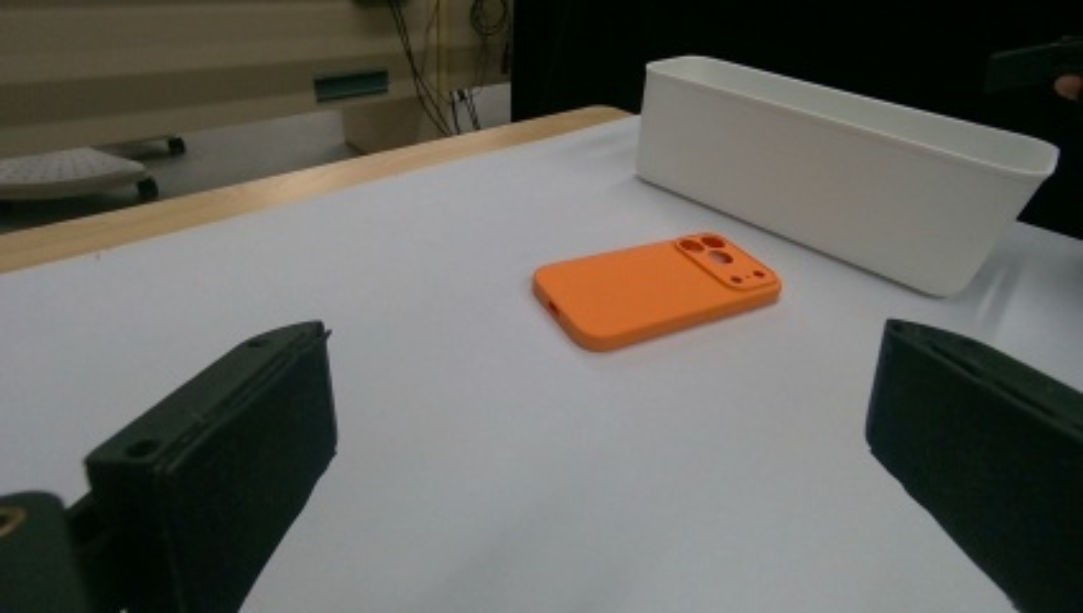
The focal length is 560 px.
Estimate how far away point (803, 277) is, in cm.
38.2
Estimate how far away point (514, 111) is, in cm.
192.4
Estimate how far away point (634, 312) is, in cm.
31.0
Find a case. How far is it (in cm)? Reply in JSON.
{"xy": [657, 287], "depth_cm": 33.4}
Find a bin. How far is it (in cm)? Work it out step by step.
Position in the image: (846, 172)
Opposite edges: (639, 131), (1011, 223)
Apparent size = sqrt((1011 - 639)^2 + (223 - 131)^2) = 383 px
Physical size: about 26.0 cm
Distance = focal length * physical size / apparent size = 560 * 26.0 / 383 = 38.0 cm
